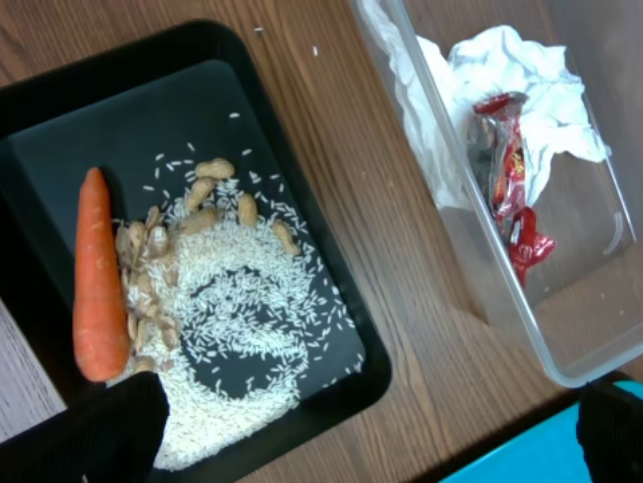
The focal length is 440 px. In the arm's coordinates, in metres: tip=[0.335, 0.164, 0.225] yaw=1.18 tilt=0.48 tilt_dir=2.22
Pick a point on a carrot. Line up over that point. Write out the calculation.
Carrot: at (99, 330)
Spot straight below the gripper: (292, 274)
Offset right in the picture ≈ -0.119 m
Offset up in the picture ≈ -0.031 m
Picture right, in the arm's axes = (cos(yaw), sin(yaw)) = (cos(1.18), sin(1.18)) = (0.381, 0.925)
Picture up, in the arm's axes = (-sin(yaw), cos(yaw)) = (-0.925, 0.381)
Move = offset right · picture right + offset up · picture up = -0.119 · (0.381, 0.925) + (-0.031) · (-0.925, 0.381) = (-0.017, -0.122) m
Goal = tip + move = (0.335, 0.164) + (-0.017, -0.122) = (0.318, 0.042) m
Length of the move = √((-0.017)² + (-0.122)²) = 0.123 m
Lined up before moving (within 0.02 m)? 0.123 ≥ 0.02, so no
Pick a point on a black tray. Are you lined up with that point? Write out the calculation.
Black tray: at (19, 236)
Spot straight below the gripper: (292, 274)
Offset right in the picture ≈ -0.172 m
Offset up in the picture ≈ 0.026 m
Picture right, in the arm's axes = (cos(yaw), sin(yaw)) = (cos(1.18), sin(1.18)) = (0.381, 0.925)
Picture up, in the arm's axes = (-sin(yaw), cos(yaw)) = (-0.925, 0.381)
Move = offset right · picture right + offset up · picture up = -0.172 · (0.381, 0.925) + 0.026 · (-0.925, 0.381) = (-0.090, -0.149) m
Goal = tip + move = (0.335, 0.164) + (-0.090, -0.149) = (0.245, 0.015) m
Length of the move = √((-0.090)² + (-0.149)²) = 0.174 m
Lined up (within 0.02 m)? 0.174 ≥ 0.02, so no
